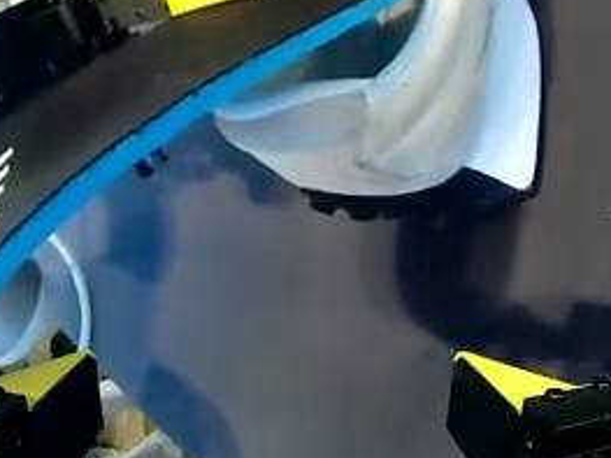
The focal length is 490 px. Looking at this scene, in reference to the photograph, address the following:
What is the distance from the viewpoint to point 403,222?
235 mm

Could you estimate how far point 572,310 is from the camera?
180 millimetres

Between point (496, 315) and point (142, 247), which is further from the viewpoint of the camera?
point (142, 247)

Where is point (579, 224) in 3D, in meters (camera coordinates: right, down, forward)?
(0.112, 0.000, 0.177)

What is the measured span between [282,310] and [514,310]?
0.141 metres

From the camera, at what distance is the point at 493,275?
203mm

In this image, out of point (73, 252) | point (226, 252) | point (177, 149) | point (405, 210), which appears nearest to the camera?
point (405, 210)

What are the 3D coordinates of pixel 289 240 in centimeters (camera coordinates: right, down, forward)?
(-0.9, 0.7, 28.5)

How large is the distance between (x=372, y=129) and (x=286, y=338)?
0.614ft

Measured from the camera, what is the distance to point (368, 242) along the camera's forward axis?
0.248m

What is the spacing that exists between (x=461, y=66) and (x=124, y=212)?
358 millimetres

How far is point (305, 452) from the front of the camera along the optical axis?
281 mm

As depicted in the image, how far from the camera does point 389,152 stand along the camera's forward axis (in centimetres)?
13.6

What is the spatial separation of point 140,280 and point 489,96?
33.3 centimetres

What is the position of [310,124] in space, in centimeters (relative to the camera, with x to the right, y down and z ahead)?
(0.1, -2.7, 12.6)

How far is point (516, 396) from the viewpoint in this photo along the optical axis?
0.267 feet

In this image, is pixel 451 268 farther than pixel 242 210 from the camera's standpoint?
No

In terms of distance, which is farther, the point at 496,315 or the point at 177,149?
the point at 177,149

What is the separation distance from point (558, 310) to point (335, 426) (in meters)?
0.143

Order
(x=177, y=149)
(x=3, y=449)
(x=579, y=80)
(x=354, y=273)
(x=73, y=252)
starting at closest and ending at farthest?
(x=3, y=449)
(x=579, y=80)
(x=354, y=273)
(x=177, y=149)
(x=73, y=252)

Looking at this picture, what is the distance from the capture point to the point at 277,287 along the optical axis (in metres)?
0.292

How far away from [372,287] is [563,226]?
101 millimetres

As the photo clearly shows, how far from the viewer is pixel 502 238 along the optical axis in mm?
200
